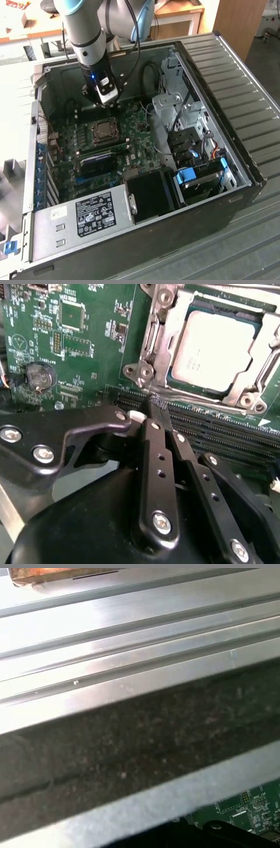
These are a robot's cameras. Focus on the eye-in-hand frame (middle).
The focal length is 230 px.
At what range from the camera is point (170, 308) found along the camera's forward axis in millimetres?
133

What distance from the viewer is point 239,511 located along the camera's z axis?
10.1cm

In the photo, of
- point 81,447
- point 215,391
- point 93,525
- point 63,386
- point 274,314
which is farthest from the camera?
point 63,386

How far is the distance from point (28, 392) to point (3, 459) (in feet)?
0.453

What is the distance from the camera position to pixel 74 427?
0.307 feet

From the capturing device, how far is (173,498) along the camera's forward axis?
76 millimetres

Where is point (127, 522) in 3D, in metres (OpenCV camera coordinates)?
(-0.004, 0.030, 0.070)

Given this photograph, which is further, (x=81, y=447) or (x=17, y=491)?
(x=81, y=447)

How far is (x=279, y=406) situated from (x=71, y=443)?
0.463 ft

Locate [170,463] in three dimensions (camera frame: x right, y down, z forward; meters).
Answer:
(0.013, 0.016, 0.097)

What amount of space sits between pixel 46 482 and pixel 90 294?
0.397 feet

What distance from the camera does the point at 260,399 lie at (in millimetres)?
157

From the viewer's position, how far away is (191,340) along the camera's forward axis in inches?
5.43

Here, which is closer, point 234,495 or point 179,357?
point 234,495

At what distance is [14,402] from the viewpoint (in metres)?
0.199

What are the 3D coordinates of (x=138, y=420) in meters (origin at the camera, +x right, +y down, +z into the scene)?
(-0.001, -0.002, 0.132)

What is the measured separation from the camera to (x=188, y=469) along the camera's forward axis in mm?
103

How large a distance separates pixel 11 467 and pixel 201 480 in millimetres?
69

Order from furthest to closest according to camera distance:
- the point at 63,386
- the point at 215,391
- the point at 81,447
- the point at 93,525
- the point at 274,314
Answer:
the point at 63,386 > the point at 215,391 > the point at 274,314 > the point at 81,447 > the point at 93,525

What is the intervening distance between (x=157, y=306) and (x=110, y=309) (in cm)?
3.1

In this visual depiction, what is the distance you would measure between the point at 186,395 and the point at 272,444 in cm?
7.7

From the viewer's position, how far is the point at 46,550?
5.2cm

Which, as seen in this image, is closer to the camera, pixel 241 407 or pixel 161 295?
pixel 161 295
